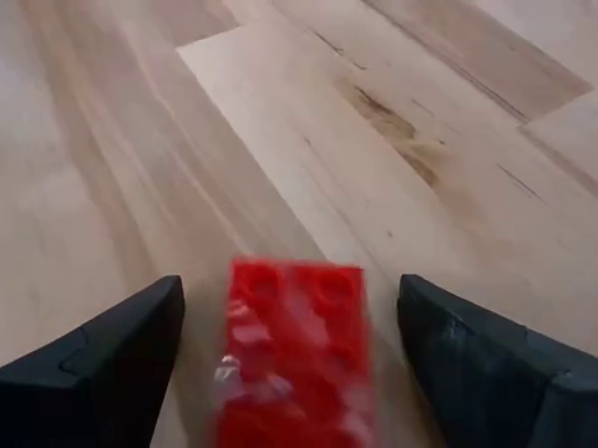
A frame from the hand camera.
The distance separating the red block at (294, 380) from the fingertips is 2.9 cm.
